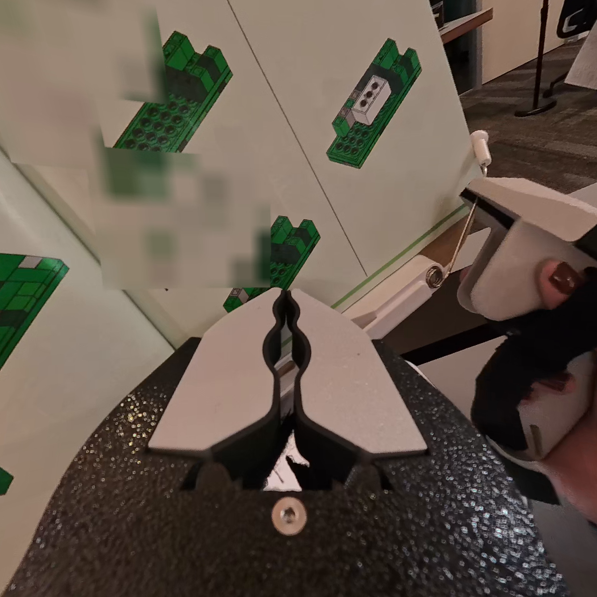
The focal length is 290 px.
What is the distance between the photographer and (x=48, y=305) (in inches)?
3.83

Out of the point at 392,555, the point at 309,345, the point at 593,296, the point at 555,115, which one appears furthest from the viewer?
the point at 555,115

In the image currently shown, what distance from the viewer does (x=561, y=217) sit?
130mm

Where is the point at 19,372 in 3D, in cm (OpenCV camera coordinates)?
(-9.4, 2.5, 9.3)

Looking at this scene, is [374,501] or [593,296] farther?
[593,296]

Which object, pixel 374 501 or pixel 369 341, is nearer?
pixel 374 501

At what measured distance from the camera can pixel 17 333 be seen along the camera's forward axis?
0.093m

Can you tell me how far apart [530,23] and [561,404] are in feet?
15.201

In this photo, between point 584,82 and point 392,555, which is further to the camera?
point 584,82

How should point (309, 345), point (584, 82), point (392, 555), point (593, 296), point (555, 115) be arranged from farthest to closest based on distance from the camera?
1. point (555, 115)
2. point (584, 82)
3. point (593, 296)
4. point (309, 345)
5. point (392, 555)

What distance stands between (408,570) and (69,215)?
0.448 ft

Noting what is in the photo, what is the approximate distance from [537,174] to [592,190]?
5.722 feet

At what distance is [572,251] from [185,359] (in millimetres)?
162

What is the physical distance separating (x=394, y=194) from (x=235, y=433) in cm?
14.4

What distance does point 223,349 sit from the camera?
0.294 ft

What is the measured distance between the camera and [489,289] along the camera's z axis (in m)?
0.148

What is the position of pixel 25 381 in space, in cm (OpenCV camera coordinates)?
(-9.3, 2.8, 9.3)

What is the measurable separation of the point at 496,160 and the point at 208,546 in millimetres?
2590

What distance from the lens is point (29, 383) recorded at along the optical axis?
94 mm

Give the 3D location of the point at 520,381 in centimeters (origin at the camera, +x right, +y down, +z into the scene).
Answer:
(10.4, 4.0, 14.1)

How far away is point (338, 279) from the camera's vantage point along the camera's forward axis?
5.97 inches

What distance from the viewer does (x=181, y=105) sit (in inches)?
4.54

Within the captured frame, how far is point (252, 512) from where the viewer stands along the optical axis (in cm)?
4.8
